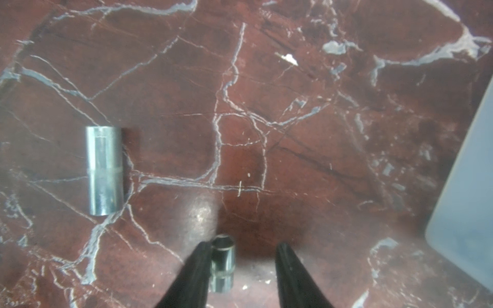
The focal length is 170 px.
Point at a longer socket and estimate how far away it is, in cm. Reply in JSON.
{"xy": [104, 170], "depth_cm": 9.9}
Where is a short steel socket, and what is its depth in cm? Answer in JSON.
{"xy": [222, 267], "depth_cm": 10.5}
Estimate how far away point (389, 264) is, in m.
0.108
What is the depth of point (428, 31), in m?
0.099
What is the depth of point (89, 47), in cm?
10.9
